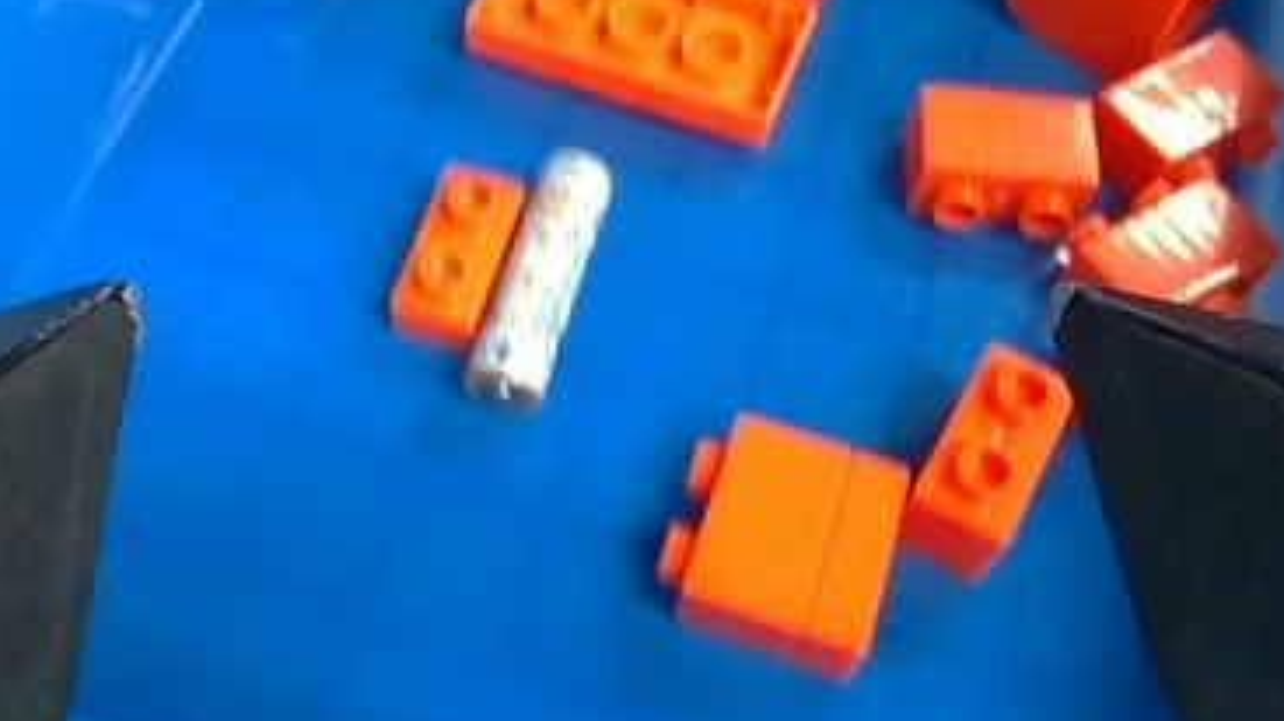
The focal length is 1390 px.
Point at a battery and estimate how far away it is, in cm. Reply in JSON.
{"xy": [537, 274], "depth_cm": 22.3}
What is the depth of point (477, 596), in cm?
20.6
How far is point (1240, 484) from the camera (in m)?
0.08
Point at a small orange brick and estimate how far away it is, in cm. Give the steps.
Pixel: (463, 253)
Edges: (423, 342), (486, 171)
Apparent size = √((486 - 423)² + (342 - 171)²) = 182 px
Actual size ≈ 3.0 cm
Depth = focal length × actual size / apparent size = 1390 × 3.0 / 182 = 22.9 cm
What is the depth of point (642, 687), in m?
0.20
